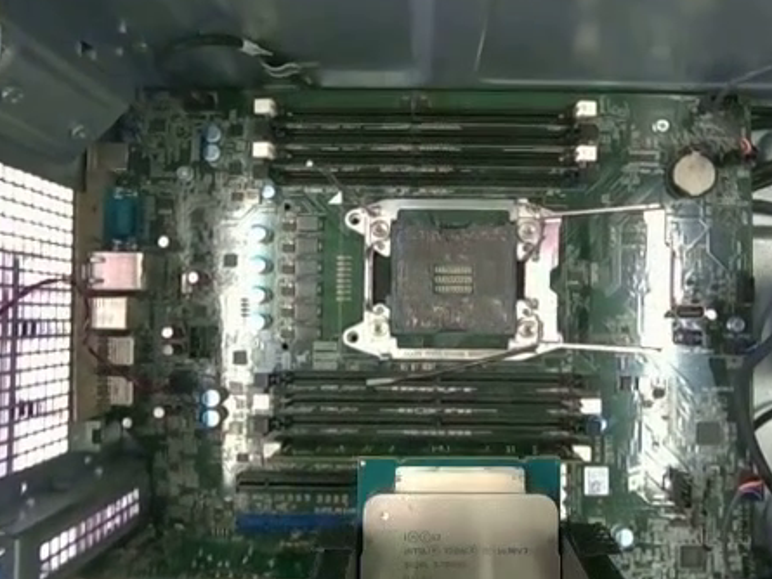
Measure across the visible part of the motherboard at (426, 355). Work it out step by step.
Real size ≈ 28.4 cm
Edges: (104, 353), (711, 357)
Apparent size = √((711 − 104)² + (357 − 353)²) = 607 px
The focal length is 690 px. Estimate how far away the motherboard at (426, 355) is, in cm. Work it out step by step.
Depth = focal length × real size ÷ apparent size = 690 × 28.4 ÷ 607 = 32.3 cm
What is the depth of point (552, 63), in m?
0.300
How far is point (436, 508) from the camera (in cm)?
14.6
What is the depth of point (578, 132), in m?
0.317
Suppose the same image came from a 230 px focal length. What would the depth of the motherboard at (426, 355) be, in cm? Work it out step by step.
Depth = focal length × real size ÷ apparent size = 230 × 28.4 ÷ 607 = 10.8 cm
